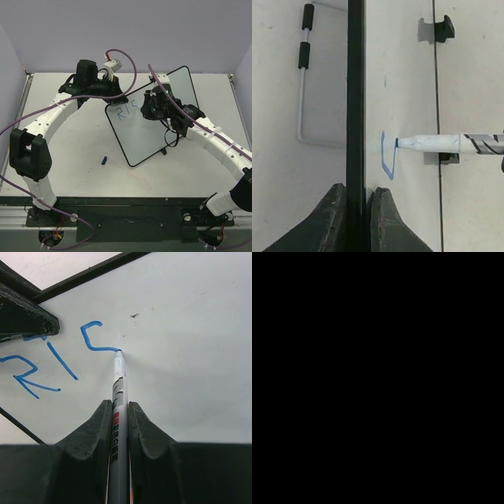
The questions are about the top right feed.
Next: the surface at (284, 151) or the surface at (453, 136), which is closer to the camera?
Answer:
surface at (453, 136)
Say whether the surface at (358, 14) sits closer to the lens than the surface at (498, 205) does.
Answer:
Yes.
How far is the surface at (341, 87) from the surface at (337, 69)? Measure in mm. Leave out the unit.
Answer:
19
